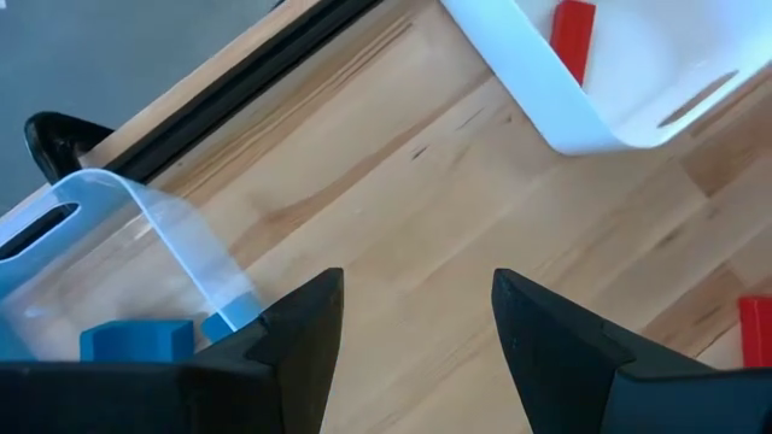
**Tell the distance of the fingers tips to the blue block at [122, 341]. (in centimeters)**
25.5

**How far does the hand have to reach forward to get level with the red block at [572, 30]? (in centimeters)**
21.6

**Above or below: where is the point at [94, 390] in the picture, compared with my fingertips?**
below

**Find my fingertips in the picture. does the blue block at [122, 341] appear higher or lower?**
lower

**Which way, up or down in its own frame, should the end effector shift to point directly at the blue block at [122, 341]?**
down

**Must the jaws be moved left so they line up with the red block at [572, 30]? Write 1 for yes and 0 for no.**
0

